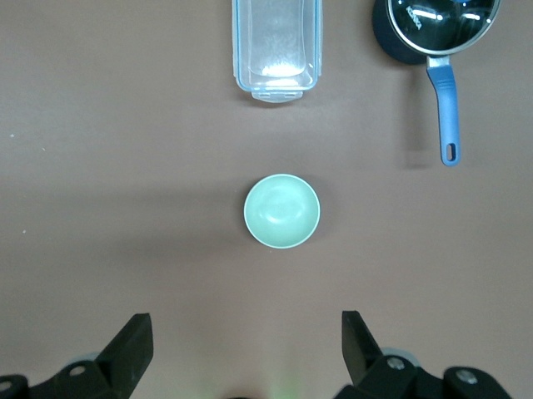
For a two-finger grasp, how wide is the green bowl near (281, 205) (centimetres)? Answer in a sentence.
=> My estimate is 13.8cm.
Give me the depth of the green bowl near (281, 205). Use centimetres. Tell me briefly.
=> Estimated at 61.4cm.
